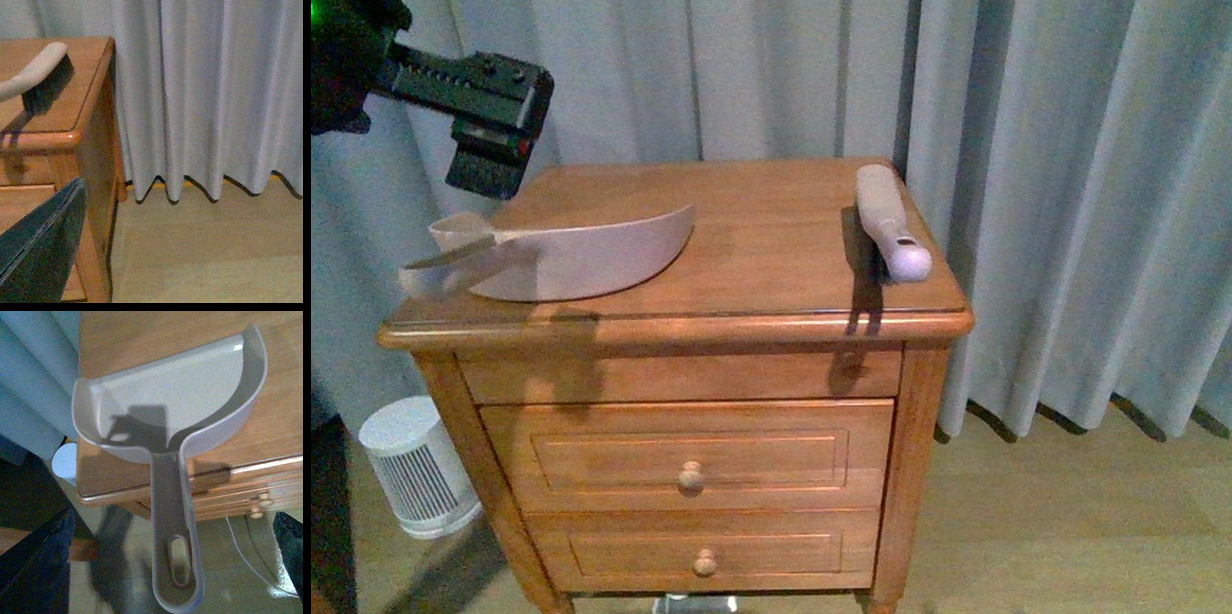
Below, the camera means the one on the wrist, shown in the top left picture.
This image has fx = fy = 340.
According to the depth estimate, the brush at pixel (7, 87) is 408 mm from the camera.
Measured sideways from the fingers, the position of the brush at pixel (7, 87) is 236 mm to the left.
